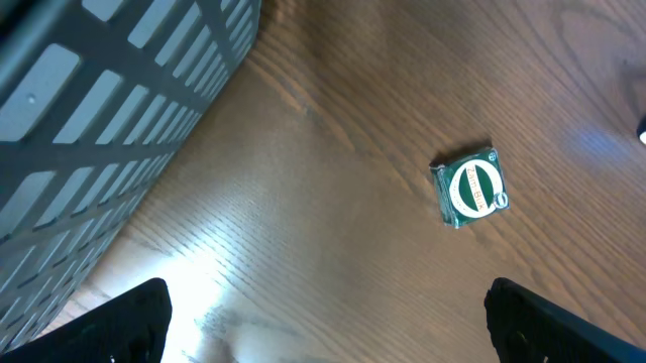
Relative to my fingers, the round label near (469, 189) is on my right.
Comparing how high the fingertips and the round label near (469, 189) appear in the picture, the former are lower.
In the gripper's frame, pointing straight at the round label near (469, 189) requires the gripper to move down.
